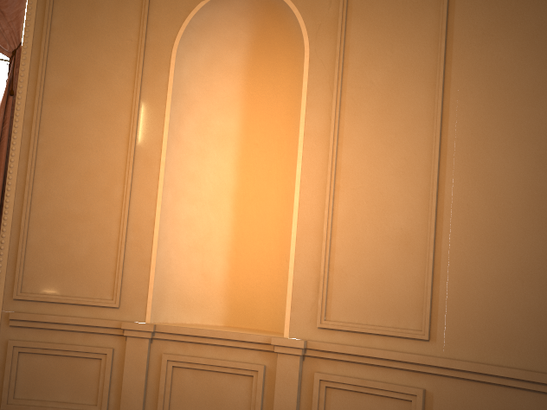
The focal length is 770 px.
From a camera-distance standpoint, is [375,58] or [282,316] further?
[282,316]

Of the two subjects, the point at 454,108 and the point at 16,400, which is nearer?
the point at 454,108

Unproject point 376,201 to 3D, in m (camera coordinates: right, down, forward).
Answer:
(0.60, -0.02, 4.52)

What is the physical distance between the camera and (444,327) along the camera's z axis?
417 centimetres

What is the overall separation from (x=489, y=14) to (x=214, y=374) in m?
2.69

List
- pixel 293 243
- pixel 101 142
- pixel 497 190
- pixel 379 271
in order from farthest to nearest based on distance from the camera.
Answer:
pixel 101 142, pixel 293 243, pixel 379 271, pixel 497 190

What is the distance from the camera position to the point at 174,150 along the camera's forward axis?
5.17 metres

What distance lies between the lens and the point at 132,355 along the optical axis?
16.0ft

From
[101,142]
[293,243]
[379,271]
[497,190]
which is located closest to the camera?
[497,190]

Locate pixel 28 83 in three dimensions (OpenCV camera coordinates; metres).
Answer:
(-1.65, -0.82, 5.12)

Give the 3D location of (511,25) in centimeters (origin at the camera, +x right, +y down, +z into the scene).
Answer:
(126, -96, 412)

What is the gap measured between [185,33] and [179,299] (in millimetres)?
1809

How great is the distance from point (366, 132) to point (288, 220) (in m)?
0.87

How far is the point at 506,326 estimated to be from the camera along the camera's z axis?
12.9ft

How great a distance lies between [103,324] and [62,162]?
1116mm

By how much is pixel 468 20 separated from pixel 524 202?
1101 millimetres

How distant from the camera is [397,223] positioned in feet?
14.5

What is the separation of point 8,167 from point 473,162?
117 inches

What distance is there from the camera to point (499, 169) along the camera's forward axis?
4.06 metres

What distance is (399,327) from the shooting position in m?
4.33

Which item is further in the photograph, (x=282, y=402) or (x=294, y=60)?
(x=294, y=60)

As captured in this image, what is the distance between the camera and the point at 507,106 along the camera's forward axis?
408 centimetres

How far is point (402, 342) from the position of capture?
4.31 meters
